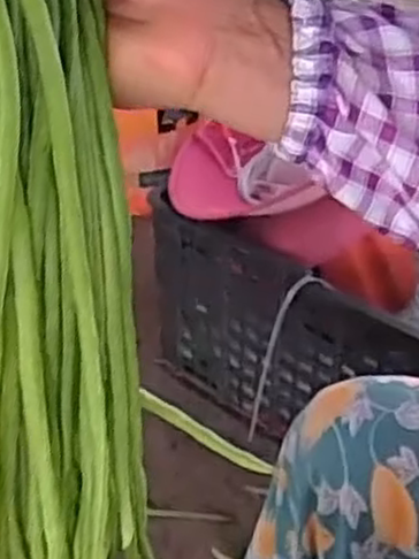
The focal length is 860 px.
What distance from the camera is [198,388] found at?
114.0 cm

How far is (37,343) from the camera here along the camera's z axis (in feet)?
0.972

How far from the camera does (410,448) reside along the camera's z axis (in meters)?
0.455

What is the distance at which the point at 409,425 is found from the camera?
0.462 m

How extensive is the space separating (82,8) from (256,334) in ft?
2.464

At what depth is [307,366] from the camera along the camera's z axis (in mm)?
988

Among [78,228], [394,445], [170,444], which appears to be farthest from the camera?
[170,444]

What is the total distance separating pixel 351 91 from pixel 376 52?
0.058 ft

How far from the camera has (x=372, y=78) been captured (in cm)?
32.0

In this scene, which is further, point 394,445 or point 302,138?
point 394,445

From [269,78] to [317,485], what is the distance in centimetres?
24.6

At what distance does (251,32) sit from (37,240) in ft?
0.373

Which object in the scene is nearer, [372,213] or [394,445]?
[372,213]

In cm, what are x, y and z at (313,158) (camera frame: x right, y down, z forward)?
(4.1, -4.8, 33.5)

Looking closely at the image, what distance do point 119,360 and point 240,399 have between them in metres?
0.779

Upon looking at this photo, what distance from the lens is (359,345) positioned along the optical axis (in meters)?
0.909

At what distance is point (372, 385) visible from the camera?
48.9 centimetres

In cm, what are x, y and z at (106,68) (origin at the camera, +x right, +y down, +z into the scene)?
(-3.8, -7.7, 30.9)

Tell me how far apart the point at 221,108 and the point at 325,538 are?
10.61 inches

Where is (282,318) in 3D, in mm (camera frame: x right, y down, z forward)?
(79, 41, 942)

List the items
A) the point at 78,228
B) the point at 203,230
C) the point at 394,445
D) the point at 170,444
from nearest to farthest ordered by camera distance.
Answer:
the point at 78,228
the point at 394,445
the point at 203,230
the point at 170,444

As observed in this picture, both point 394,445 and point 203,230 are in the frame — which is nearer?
point 394,445

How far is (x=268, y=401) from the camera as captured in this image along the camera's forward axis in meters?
1.031
